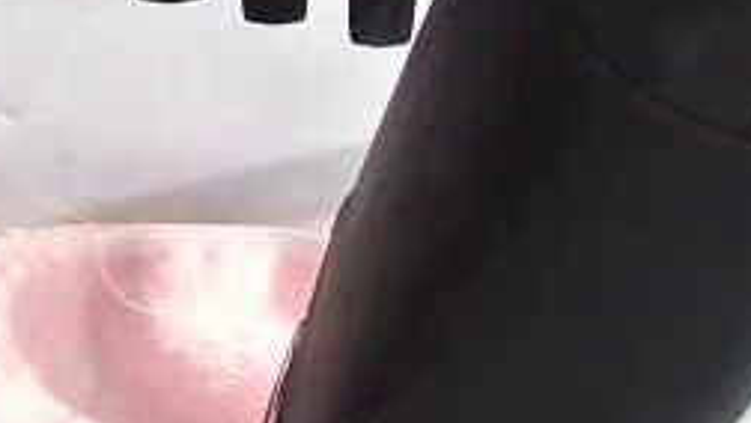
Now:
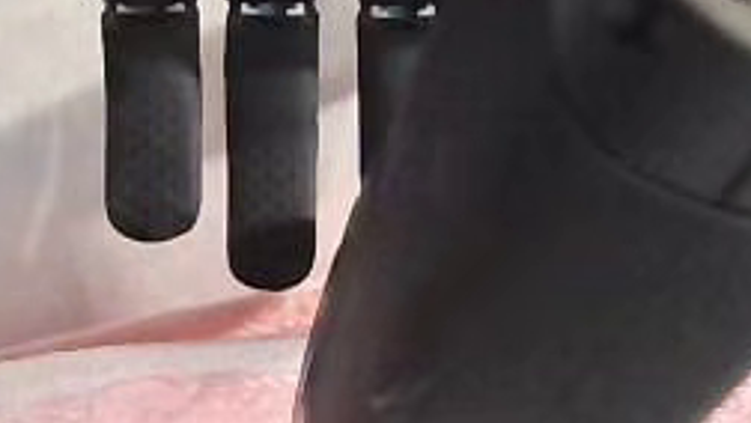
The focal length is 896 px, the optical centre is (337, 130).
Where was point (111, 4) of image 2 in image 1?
moved
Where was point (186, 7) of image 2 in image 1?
on the gripper
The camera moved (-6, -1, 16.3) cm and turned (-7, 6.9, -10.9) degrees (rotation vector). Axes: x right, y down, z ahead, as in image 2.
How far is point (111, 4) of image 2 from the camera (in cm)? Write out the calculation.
Match in image 1: it moved, so can't triangulate
Depth by eye ≈ 5.1 cm
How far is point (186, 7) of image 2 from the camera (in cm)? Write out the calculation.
Match in image 1: it moves with the camera, so can't triangulate
Depth by eye ≈ 5.6 cm
